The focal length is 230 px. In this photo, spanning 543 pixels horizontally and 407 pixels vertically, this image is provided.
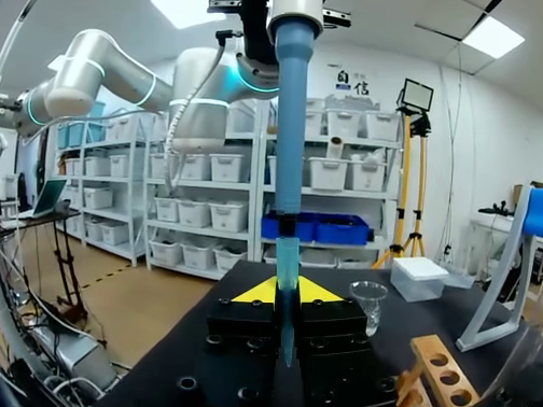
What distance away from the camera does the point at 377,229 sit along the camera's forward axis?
2.17 metres

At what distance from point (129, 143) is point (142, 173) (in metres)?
0.40

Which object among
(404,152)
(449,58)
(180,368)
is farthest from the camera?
(449,58)

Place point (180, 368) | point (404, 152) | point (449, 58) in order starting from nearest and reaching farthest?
point (180, 368) < point (404, 152) < point (449, 58)

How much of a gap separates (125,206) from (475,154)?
179.90 inches

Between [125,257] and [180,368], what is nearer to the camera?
[180,368]

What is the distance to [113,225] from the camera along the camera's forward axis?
7.759 ft

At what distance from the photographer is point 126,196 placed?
2670 millimetres

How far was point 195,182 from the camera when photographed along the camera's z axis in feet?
6.35

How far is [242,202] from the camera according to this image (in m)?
2.10

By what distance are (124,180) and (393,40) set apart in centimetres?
327.9

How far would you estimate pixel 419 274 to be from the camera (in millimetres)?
402

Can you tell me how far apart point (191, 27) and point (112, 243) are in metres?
2.69

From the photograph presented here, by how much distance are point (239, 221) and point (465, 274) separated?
5.553 feet

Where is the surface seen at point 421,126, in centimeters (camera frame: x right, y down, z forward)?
(129.4, -66.6, 157.7)

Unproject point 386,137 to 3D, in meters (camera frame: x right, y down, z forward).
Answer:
(0.914, -0.531, 1.604)

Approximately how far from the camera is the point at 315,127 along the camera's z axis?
1788 millimetres

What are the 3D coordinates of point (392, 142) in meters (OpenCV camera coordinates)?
(0.957, -0.483, 1.578)

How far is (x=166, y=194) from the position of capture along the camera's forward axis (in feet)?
8.30

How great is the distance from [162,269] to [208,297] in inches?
82.34

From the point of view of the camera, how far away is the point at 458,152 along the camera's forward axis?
75.11 inches

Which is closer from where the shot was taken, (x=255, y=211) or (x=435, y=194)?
(x=255, y=211)

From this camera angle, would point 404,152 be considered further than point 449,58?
No
